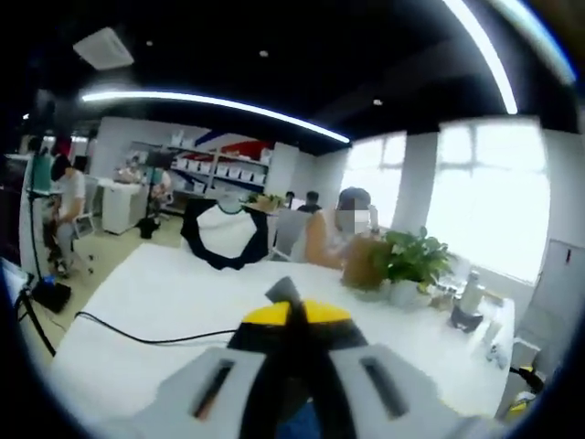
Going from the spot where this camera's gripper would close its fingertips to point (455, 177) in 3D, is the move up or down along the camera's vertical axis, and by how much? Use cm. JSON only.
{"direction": "up", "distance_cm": 55.3}

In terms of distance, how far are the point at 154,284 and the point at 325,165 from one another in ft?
16.57

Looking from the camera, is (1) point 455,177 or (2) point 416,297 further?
(1) point 455,177

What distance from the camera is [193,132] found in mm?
4213

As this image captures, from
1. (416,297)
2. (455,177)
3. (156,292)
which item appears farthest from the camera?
(455,177)

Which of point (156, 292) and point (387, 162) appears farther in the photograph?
point (387, 162)

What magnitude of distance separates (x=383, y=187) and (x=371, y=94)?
160.9cm

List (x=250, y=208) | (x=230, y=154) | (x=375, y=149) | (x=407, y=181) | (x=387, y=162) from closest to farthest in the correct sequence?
(x=250, y=208) < (x=407, y=181) < (x=387, y=162) < (x=375, y=149) < (x=230, y=154)

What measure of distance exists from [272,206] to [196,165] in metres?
2.78

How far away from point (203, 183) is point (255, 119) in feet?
6.97

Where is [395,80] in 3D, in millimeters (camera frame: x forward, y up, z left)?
(1624, 1630, -1162)

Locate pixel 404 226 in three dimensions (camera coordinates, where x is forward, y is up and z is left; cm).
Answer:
(252.0, -14.4, -157.8)

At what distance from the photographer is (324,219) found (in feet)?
4.16

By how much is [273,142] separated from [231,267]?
15.776 ft

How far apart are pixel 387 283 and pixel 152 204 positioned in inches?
158.89

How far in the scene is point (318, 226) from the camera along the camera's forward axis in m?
1.25

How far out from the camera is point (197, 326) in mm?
378

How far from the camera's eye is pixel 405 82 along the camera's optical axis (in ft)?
5.21

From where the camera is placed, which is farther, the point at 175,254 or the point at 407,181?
the point at 407,181

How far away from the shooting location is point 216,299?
1.732 ft

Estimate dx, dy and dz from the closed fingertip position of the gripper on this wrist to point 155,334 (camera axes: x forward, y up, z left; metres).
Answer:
(0.161, -0.223, 0.328)

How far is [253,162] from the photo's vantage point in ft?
15.53

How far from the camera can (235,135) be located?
4.67 m

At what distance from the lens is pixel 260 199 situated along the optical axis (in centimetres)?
307.1

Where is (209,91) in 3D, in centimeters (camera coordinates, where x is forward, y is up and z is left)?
(273.3, 235.6, 165.8)

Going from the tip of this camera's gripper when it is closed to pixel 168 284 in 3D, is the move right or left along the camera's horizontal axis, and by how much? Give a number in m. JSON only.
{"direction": "left", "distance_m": 0.432}

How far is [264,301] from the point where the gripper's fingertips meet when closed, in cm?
54.4
